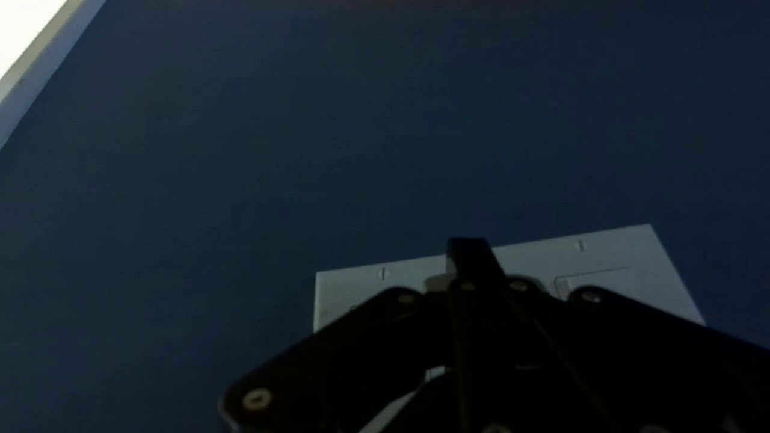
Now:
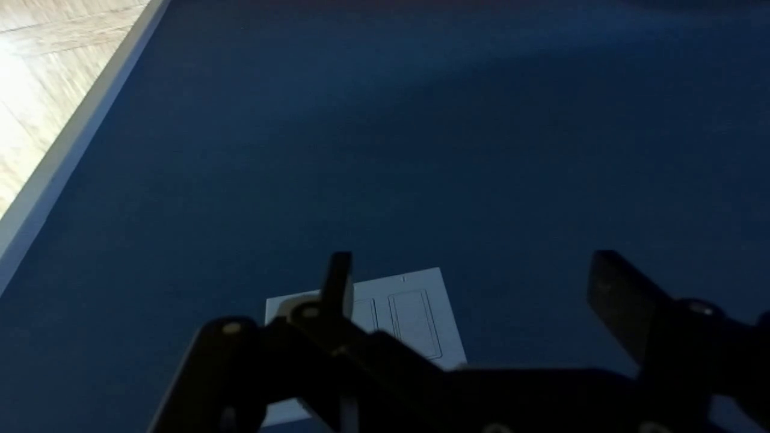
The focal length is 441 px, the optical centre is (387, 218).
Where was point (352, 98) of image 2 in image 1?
out of view
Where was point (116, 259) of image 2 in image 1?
[87, 195]
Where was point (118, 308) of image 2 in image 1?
[79, 274]
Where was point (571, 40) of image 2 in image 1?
out of view
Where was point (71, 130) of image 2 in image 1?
[55, 20]
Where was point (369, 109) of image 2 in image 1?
out of view
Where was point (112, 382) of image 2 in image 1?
[50, 409]
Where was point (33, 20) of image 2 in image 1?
out of view
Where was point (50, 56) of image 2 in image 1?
out of view
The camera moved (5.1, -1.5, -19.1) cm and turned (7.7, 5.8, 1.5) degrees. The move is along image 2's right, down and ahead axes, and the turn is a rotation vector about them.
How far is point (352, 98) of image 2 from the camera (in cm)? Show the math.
Match in image 1: out of view, so can't triangulate
Depth ≈ 64.3 cm
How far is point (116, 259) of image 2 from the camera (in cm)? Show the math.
Match in image 1: (87, 195)
Lens distortion: small
Without the rotation = (87, 195) rotated by (-7.7, -5.8, -1.5) degrees = (16, 264)
Disparity in x = 16 − 116 = -100 px
Pixels from centre = 16 − 387 = -371 px
Depth = (focal length × move right − pixels from centre × move ahead) / disparity = (441 × 5.1 − (-371) × (-19.1)) / (-100) = (2249.1 − 7086.1) / (-100) = -4837 / (-100) = 48.4 cm
